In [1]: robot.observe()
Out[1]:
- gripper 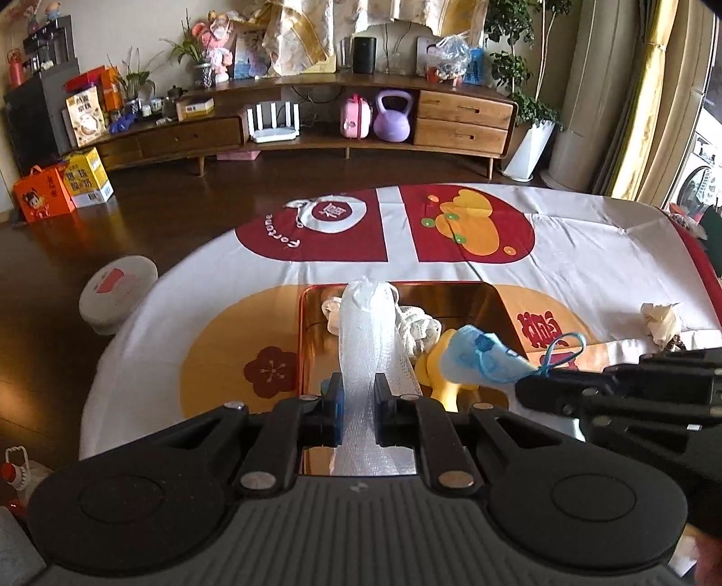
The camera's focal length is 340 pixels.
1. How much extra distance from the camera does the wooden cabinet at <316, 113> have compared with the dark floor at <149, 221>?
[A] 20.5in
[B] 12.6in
B
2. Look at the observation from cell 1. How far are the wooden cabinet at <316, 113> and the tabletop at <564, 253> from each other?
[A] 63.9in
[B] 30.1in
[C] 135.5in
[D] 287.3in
A
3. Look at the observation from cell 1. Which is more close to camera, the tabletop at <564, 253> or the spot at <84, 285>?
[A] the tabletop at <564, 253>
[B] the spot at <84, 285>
A
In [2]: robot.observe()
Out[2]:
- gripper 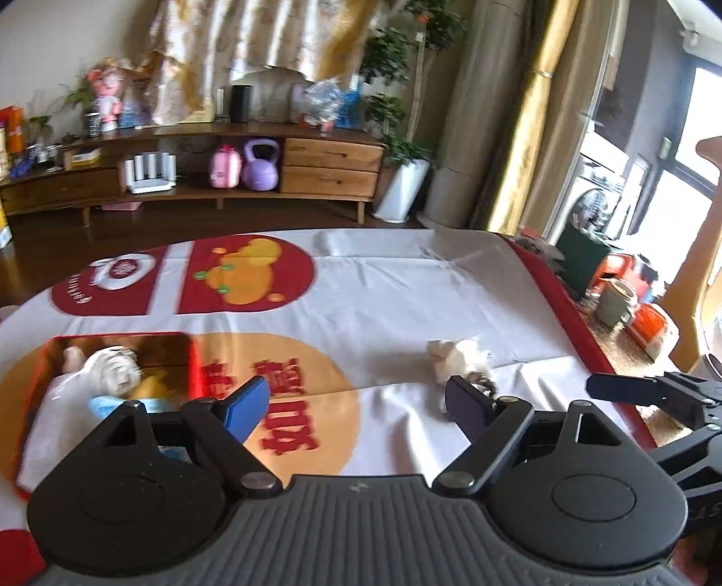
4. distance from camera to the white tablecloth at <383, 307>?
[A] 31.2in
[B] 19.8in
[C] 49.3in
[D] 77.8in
B
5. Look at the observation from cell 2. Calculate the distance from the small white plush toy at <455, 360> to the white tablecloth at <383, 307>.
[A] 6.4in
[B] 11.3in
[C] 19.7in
A
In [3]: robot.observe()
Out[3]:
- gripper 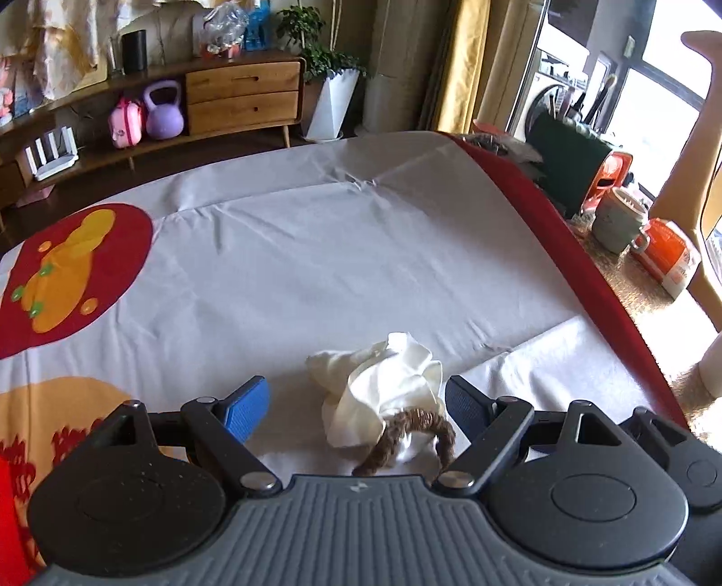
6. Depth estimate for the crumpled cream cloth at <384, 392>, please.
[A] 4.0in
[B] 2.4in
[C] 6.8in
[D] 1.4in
C
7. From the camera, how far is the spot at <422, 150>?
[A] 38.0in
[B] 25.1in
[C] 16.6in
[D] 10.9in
C
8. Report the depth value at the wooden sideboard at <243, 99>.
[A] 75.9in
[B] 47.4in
B
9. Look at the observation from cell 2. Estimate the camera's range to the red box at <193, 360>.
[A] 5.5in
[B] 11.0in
B
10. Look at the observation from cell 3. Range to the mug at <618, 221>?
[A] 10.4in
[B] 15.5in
B
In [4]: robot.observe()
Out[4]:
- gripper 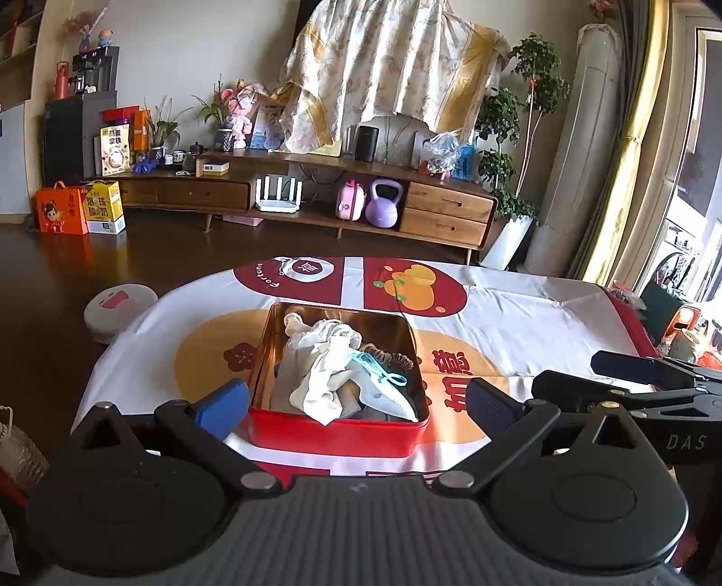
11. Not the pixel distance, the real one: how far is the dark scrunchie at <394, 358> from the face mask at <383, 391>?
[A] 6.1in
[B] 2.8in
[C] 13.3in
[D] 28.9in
B
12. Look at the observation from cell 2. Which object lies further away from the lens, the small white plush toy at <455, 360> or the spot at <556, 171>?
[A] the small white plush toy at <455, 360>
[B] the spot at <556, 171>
B
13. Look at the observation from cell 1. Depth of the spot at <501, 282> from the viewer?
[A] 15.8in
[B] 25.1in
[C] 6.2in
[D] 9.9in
A
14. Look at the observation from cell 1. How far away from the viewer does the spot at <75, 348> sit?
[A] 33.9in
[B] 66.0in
A
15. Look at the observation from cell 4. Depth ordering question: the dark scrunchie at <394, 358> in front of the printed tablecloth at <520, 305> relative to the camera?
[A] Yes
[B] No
A
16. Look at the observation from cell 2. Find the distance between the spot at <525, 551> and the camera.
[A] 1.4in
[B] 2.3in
A
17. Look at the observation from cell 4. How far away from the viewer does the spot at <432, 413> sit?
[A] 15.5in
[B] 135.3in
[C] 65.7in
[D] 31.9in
A
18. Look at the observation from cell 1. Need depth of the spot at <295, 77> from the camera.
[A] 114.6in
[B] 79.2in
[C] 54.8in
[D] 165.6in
C
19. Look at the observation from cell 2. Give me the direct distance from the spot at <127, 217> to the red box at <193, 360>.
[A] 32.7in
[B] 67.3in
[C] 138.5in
B
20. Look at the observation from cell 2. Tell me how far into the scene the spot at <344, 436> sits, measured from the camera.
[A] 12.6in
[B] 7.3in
A
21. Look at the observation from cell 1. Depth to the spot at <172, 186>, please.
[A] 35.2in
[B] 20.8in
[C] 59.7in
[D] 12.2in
C
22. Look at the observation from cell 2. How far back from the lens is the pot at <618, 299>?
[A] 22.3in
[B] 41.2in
A
